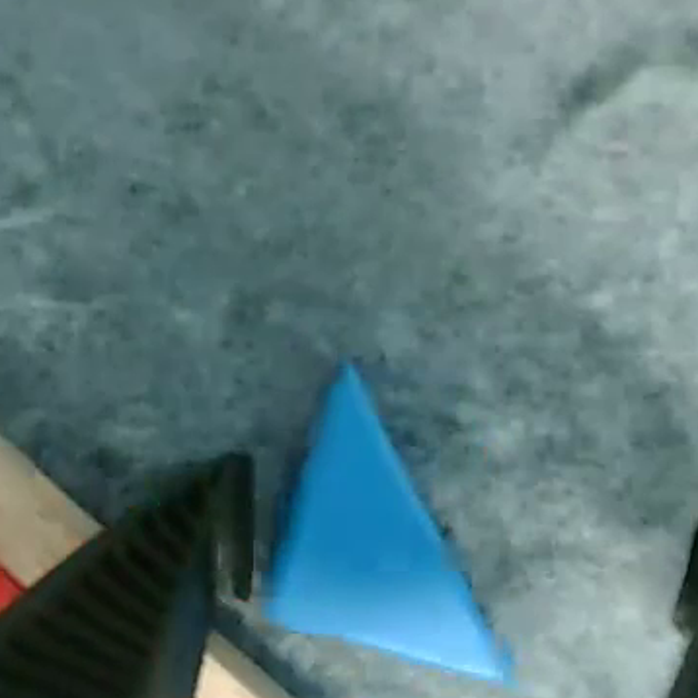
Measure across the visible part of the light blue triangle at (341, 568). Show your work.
Real size ≈ 2.4 cm
Edge pixels: (265, 609), (434, 519)
Size in pixels = √((434 − 265)² + (609 − 519)²) = 191 px
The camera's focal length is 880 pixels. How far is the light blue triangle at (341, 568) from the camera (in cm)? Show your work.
Distance = focal length × real size / size in pixels = 880 × 2.4 / 191 = 11.1 cm
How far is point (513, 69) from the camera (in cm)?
11.6
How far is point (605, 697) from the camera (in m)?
0.121
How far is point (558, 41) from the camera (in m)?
0.116
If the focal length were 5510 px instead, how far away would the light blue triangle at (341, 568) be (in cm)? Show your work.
Distance = focal length × real size / size in pixels = 5510 × 2.4 / 191 = 69.2 cm
